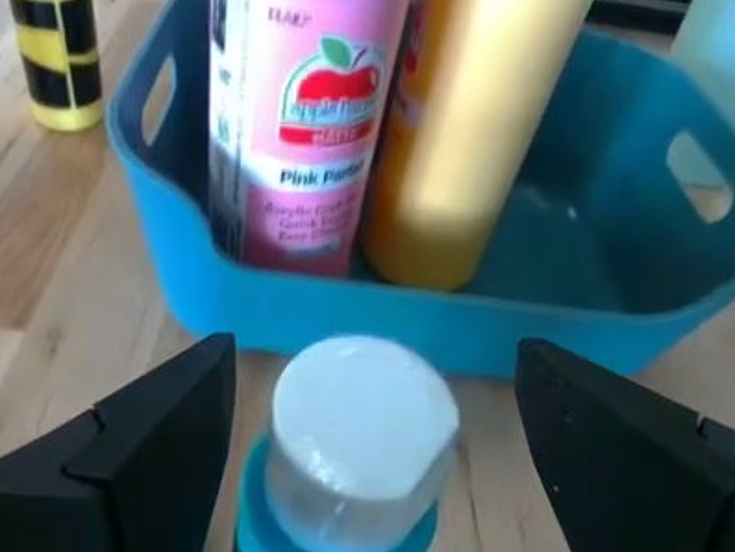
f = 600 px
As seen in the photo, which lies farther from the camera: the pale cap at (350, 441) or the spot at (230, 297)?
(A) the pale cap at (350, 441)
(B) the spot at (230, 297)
B
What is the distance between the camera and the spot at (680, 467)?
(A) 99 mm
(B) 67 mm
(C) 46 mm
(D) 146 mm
B
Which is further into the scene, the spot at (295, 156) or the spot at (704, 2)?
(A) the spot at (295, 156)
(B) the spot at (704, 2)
B
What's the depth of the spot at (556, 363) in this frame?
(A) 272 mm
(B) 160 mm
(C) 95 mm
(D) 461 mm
C
